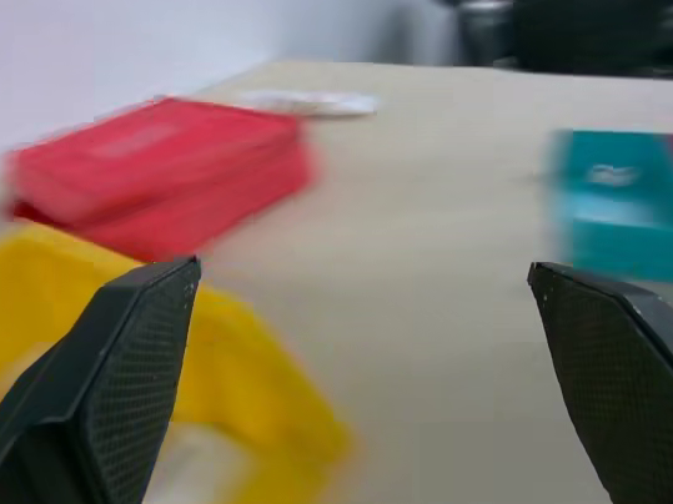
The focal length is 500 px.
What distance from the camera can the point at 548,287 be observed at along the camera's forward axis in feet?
0.302

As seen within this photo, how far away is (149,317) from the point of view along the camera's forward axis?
74mm

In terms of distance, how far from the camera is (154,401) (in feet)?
0.239

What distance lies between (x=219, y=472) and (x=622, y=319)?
7.28 inches

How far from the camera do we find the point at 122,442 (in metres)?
0.064

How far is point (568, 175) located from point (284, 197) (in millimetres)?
241

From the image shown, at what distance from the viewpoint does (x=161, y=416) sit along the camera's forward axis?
7.5cm

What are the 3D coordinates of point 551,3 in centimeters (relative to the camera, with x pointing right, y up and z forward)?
(39.6, 46.1, 89.1)

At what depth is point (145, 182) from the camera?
1.129ft

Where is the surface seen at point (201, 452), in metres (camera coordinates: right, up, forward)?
(-0.060, -0.089, 0.217)

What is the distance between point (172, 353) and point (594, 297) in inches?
2.74

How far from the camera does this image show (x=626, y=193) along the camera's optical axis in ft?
1.222

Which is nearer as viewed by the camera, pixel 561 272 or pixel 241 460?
pixel 561 272

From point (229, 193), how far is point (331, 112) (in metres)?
0.257

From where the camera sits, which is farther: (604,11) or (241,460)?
(604,11)

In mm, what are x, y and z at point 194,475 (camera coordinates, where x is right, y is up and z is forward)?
(-61, -95, 207)

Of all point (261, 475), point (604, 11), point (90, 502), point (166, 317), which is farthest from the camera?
point (604, 11)

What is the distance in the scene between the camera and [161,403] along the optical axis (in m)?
0.076

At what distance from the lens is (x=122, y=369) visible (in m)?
0.065

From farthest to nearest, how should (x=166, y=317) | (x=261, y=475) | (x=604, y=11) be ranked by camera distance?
(x=604, y=11), (x=261, y=475), (x=166, y=317)

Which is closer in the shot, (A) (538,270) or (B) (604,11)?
(A) (538,270)

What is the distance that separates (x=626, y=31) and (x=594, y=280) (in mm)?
989

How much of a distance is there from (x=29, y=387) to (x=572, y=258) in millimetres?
302
